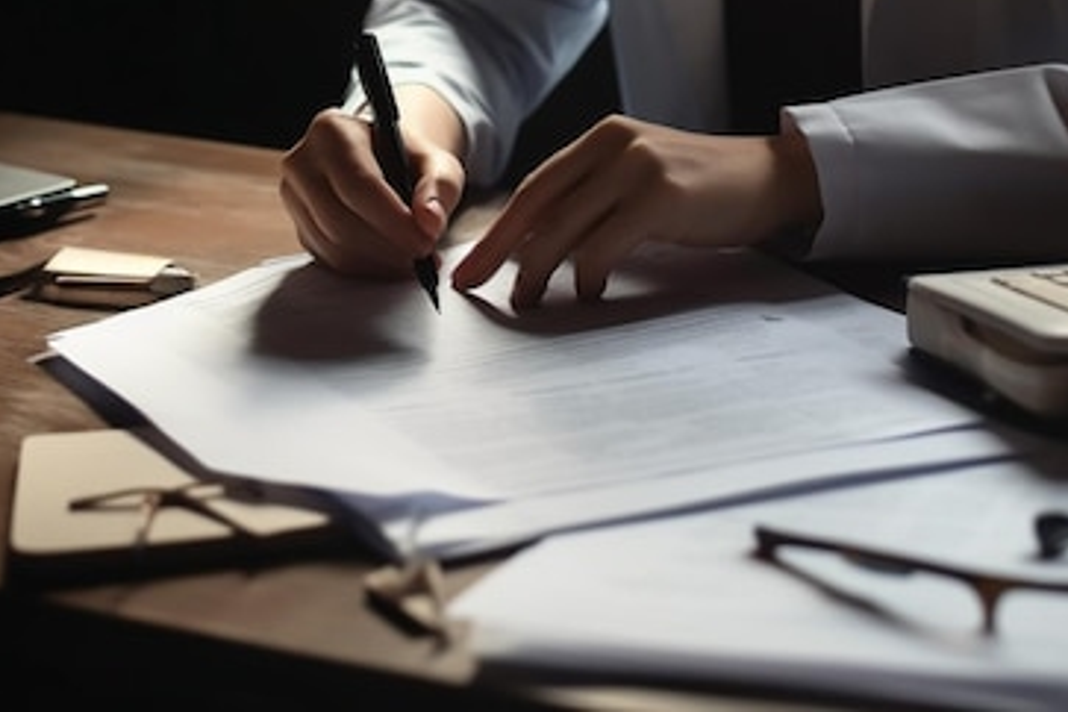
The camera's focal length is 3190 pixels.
required jaw opening for the black pen at <392, 148>: 0.3 in.
distance the document page at <519, 381> to the black pen at <392, 148>: 6.8 in.
the document page at <519, 381> span: 11.5 in.
